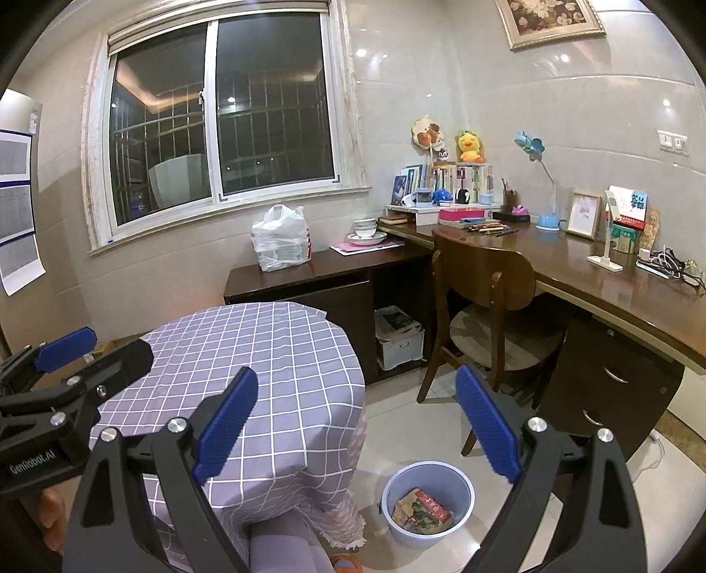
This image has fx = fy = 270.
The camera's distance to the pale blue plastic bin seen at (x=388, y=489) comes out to 0.6m.
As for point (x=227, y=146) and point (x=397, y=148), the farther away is point (x=397, y=148).
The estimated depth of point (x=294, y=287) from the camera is 1.0m.
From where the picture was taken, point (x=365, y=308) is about 1.1m away.
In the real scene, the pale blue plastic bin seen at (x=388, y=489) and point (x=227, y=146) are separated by 1.6m, point to point.
